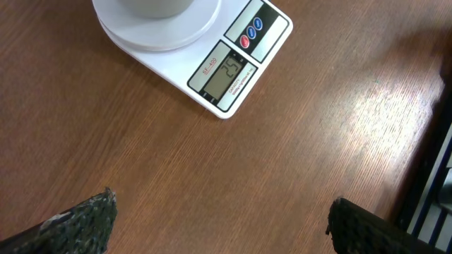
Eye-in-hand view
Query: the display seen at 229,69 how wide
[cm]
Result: 2.0 centimetres
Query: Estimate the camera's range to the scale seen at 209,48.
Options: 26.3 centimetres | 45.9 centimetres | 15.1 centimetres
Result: 26.3 centimetres
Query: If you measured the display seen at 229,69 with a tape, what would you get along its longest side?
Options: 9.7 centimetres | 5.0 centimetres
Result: 5.0 centimetres
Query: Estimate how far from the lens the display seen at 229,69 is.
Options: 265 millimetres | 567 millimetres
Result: 265 millimetres
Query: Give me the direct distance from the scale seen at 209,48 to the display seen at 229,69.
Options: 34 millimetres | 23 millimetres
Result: 34 millimetres
